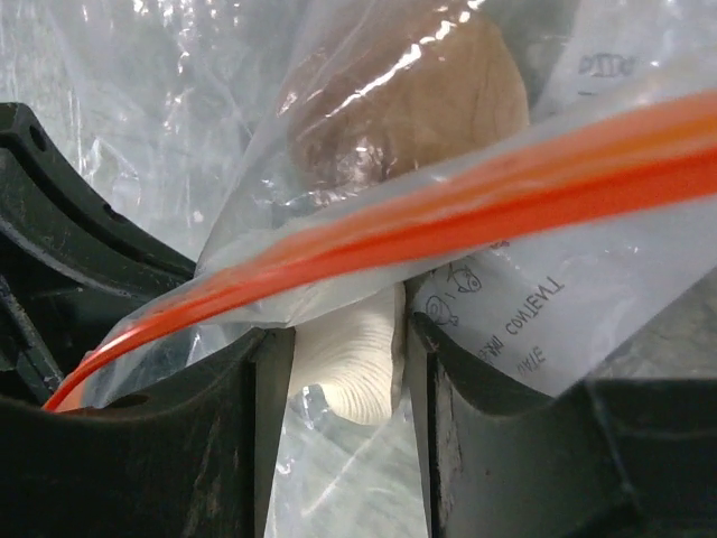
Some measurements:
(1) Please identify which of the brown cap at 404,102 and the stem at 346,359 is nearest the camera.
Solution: The brown cap
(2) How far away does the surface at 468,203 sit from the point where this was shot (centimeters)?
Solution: 8.7 centimeters
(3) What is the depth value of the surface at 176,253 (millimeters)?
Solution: 168 millimeters
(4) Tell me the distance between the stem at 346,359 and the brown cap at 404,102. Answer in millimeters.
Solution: 79 millimeters
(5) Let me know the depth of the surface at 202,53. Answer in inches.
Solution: 7.6 inches
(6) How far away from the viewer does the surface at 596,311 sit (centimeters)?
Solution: 11.4 centimeters
